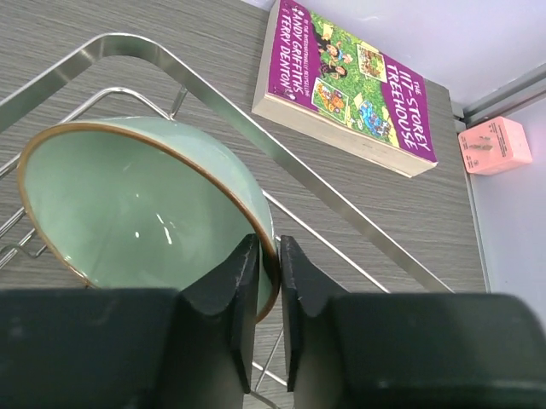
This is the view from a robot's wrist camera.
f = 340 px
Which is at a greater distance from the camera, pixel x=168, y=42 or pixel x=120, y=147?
Pixel x=168, y=42.

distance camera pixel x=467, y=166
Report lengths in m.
0.458 meters.

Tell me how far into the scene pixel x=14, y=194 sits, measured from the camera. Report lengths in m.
0.200 meters.

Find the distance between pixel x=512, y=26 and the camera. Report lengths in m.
0.367 meters.

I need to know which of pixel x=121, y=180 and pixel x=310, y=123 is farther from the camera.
Pixel x=310, y=123.

